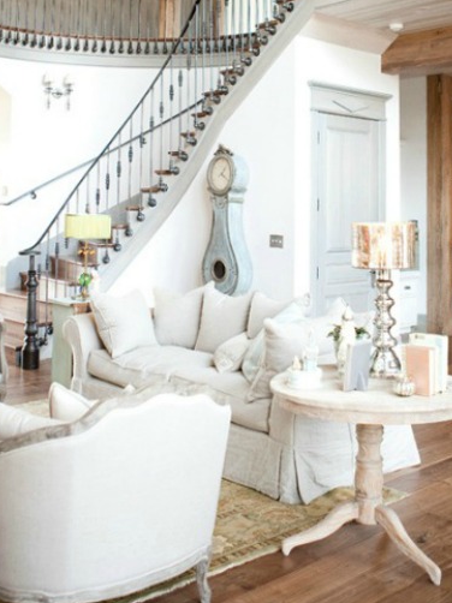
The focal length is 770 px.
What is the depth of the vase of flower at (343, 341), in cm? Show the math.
Opposite edges: (346, 305), (339, 374)
True span ≈ 31.7 cm
Apparent span = √((346 − 339)² + (374 − 305)²) = 69 px
Depth = focal length × true span ÷ apparent span = 770 × 31.7 ÷ 69 = 353.8 cm
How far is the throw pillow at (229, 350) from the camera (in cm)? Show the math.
Opposite edges: (243, 332), (227, 372)
True span ≈ 26.7 cm
Apparent span = √((243 − 227)² + (372 − 332)²) = 43 px
Depth = focal length × true span ÷ apparent span = 770 × 26.7 ÷ 43 = 478.1 cm
